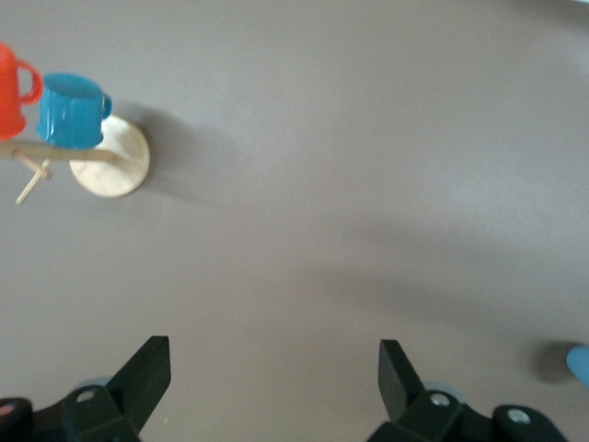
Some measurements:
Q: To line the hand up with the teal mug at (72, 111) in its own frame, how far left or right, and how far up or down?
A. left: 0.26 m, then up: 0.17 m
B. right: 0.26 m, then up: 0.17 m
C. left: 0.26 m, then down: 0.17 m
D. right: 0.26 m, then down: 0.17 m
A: A. left: 0.26 m, then up: 0.17 m
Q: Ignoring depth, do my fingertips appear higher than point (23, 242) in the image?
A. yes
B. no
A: B. no
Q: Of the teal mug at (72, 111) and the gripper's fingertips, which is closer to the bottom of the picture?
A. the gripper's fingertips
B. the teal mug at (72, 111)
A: A. the gripper's fingertips
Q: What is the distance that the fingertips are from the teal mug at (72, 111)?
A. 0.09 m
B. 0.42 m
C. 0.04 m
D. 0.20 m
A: B. 0.42 m
